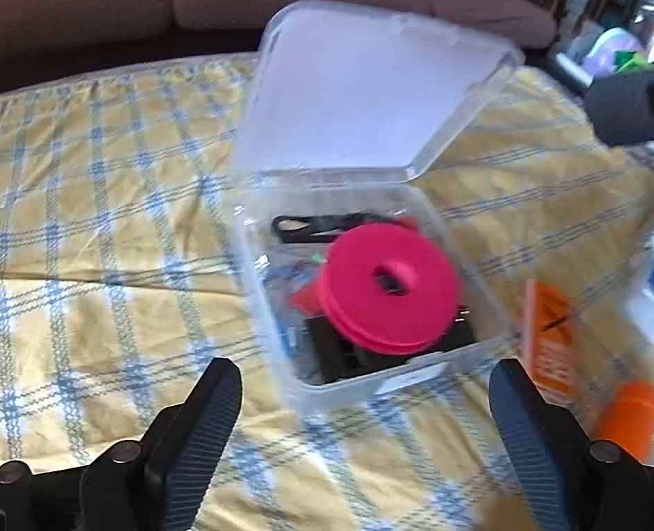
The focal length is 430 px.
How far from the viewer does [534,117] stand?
0.412 m

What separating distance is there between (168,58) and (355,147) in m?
0.736

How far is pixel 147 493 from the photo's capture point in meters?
0.068

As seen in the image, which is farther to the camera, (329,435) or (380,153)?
(380,153)

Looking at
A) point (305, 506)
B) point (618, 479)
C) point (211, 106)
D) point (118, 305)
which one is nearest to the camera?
point (618, 479)

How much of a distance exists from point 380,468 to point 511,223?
0.629 ft

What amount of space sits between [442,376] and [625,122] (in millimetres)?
126

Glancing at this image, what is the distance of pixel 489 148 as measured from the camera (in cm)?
33.5

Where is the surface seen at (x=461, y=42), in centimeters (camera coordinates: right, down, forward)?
(4.5, -7.7, 12.9)

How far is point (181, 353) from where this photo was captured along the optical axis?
163mm

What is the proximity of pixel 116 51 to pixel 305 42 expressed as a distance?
0.773m

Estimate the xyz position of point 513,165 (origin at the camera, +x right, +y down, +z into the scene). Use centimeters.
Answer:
(15.3, -8.3, 32.5)

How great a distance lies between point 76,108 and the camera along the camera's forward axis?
0.269m

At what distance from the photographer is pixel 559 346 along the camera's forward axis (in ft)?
0.630

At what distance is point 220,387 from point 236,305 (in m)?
0.082

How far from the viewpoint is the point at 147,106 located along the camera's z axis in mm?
280

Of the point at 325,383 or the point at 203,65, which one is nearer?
the point at 325,383

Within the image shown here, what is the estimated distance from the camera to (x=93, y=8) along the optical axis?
0.598 meters

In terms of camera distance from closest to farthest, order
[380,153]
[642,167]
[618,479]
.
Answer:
[618,479], [380,153], [642,167]

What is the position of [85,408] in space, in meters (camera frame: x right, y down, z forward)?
(-0.092, 0.054, 0.138)

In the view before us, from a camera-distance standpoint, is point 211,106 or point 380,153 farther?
point 211,106

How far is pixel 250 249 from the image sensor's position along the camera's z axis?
0.178 meters

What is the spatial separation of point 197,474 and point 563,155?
0.410 m
